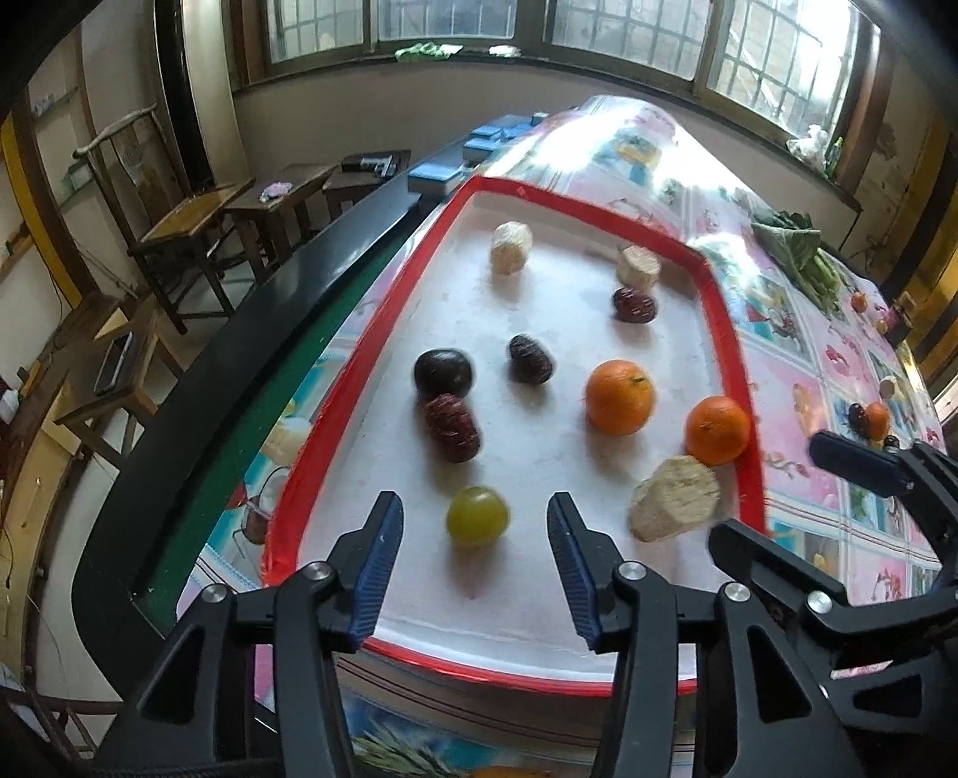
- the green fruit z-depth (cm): 13.2
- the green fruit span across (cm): 2.4
